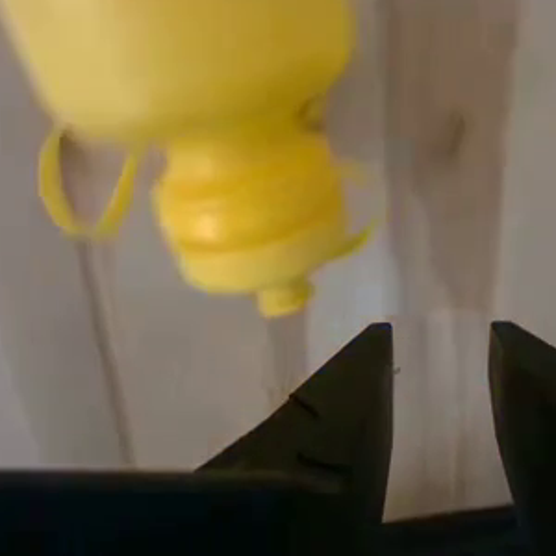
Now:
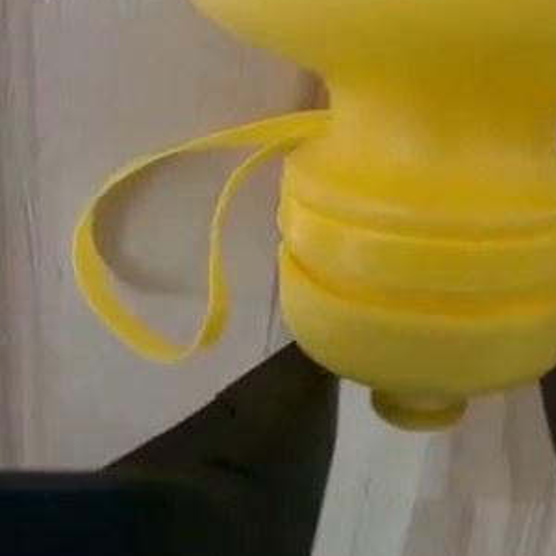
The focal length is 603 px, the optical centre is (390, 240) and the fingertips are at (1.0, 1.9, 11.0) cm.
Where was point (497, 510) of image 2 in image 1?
[442, 317]
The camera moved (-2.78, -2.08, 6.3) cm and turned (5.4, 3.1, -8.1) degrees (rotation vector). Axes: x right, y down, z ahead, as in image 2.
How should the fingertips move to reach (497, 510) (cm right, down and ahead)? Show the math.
Same point in image 1: (442, 317)
Lens distortion: small
With the camera's turn undone = (442, 317) rotated by (-5.4, -3.1, 8.1) degrees = (394, 380)
Parallax in y = 380 - 510 = -130 px
Pixels from centre = 380 - 240 = 140 px
Depth = (focal length × move down - pixels from centre × move ahead) / parallax = (603 × (-2.08) - 140 × 6.3) / (-130) = (-1254.24 - 882) / (-130) = -2136.24 / (-130) = 16.4 cm
Right of the camera = (x - centre x) × depth / focal length = (497 - 390) × 16.4 / 603 = 2.9 cm
Down from the camera = (y - centre y) × depth / focal length = (510 - 240) × 16.4 / 603 = 7.3 cm
From the fingertips = (right, down, depth) - fingertips = (2.9, 7.3, 16.4) - (1.0, 1.9, 11.0) = (1.9, 5.4, 5.4) cm
If I closed now, would that point be between the fingertips? no
